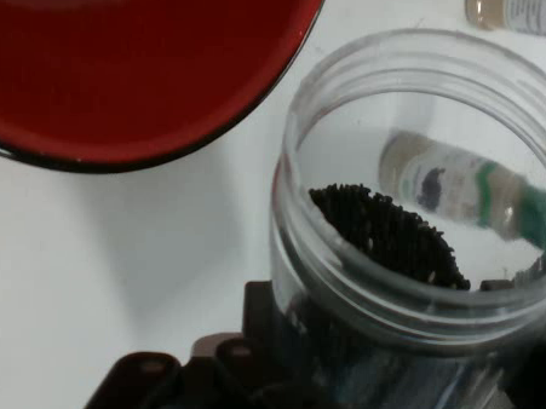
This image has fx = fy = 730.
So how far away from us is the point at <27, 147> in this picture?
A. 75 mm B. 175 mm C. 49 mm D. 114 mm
B. 175 mm
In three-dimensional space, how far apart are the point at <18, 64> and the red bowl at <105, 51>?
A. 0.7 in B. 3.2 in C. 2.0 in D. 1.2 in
D. 1.2 in
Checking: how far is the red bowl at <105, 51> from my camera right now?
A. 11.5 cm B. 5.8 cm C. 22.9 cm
C. 22.9 cm
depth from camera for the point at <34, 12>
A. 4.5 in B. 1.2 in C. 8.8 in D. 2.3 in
C. 8.8 in
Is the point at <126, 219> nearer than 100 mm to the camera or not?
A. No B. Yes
A. No
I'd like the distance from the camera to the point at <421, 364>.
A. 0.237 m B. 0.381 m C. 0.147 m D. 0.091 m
C. 0.147 m
